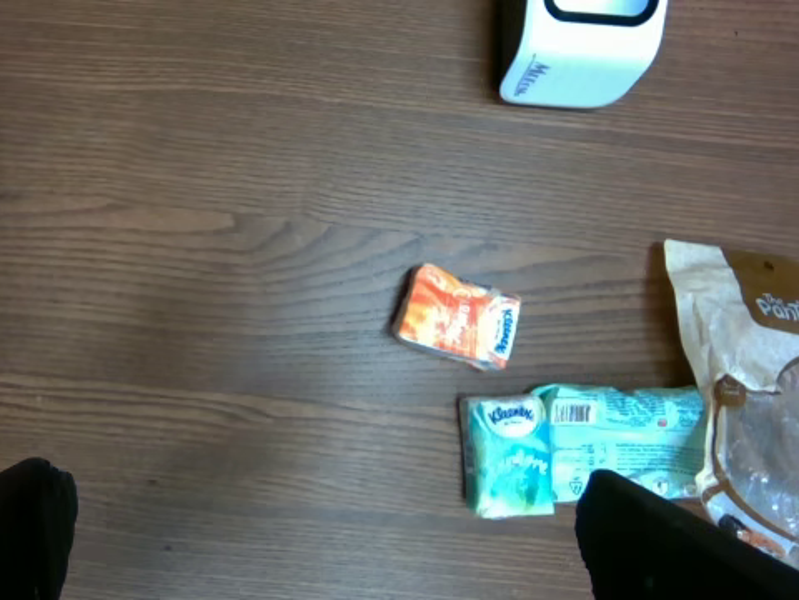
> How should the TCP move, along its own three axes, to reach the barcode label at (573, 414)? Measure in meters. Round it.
right by 0.17 m / down by 0.15 m / forward by 0.22 m
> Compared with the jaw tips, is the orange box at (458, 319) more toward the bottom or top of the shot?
top
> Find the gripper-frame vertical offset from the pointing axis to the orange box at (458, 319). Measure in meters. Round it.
down by 0.09 m
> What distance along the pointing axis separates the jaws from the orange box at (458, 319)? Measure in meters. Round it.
0.24 m
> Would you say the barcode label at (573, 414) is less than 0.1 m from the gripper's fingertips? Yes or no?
no
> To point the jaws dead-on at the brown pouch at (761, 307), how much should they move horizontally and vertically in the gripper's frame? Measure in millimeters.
right by 292 mm / down by 88 mm
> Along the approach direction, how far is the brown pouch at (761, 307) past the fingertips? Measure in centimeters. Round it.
25 cm
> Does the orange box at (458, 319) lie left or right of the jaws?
right
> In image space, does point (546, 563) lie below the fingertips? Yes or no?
yes
